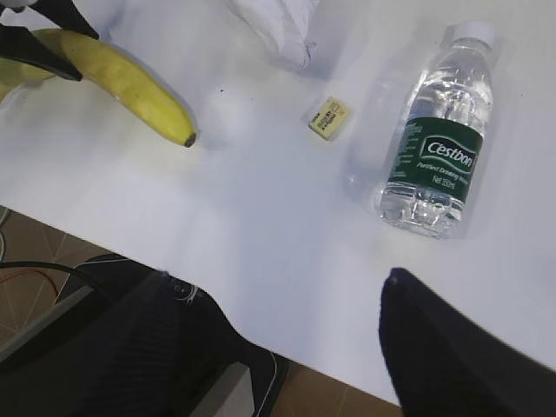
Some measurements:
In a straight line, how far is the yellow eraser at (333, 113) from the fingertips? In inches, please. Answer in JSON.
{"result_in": 10.7}

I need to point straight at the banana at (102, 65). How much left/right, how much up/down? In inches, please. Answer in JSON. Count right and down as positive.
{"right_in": -5.5, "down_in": -0.8}

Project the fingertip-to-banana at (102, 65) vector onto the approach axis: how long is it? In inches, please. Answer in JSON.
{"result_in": 10.9}

